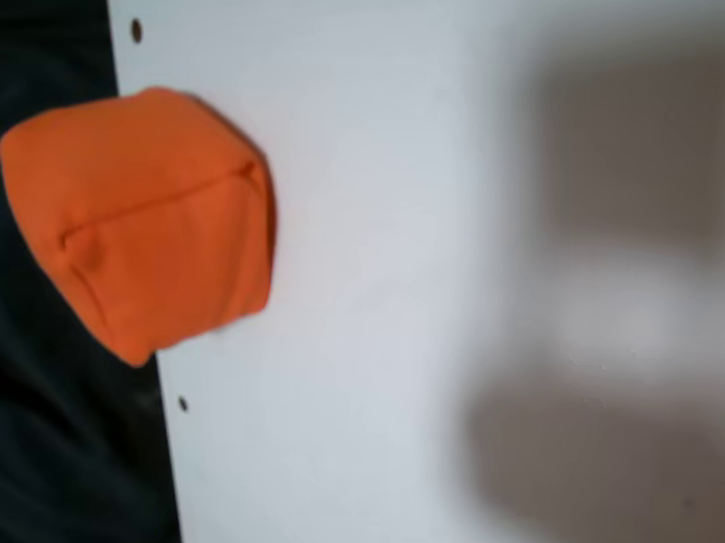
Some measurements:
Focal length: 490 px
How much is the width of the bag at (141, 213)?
0.065 m

